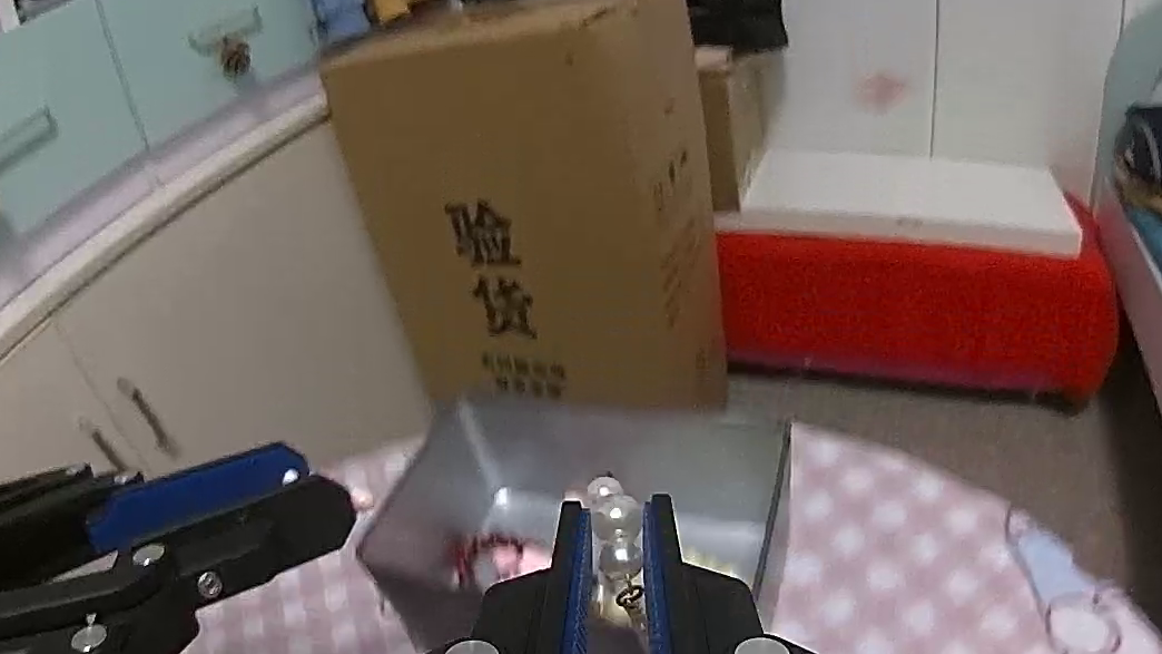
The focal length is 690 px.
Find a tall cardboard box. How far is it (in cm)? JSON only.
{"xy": [521, 145], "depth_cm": 81.0}
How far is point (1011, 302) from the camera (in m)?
1.07
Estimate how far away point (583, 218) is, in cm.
85.3
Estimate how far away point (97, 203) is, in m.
0.68
